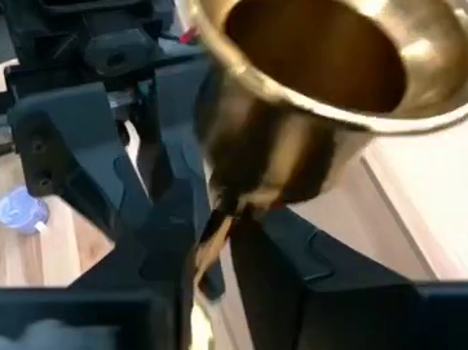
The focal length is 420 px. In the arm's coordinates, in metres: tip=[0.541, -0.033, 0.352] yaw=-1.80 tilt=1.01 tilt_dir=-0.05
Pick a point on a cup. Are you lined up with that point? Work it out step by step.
Cup: at (334, 29)
Going straight down, the gripper lands at: (218, 200)
Offset right in the image ≈ 0.033 m
Offset up in the image ≈ 0.024 m
Image right, in the arm's axes = (cos(yaw), sin(yaw)) = (cos(-1.80), sin(-1.80)) = (-0.227, -0.974)
Image up, in the arm's axes = (-sin(yaw), cos(yaw)) = (0.974, -0.227)
Move = offset right × image right + offset up × image up = 0.033 × (-0.227, -0.974) + 0.024 × (0.974, -0.227) = (0.016, -0.038) m
Goal = tip + move = (0.541, -0.033) + (0.016, -0.038) = (0.557, -0.071) m
Distance to move = √(0.016² + (-0.038)²) = 0.041 m
Lined up (within 0.02 m)? 0.041 ≥ 0.02, so no
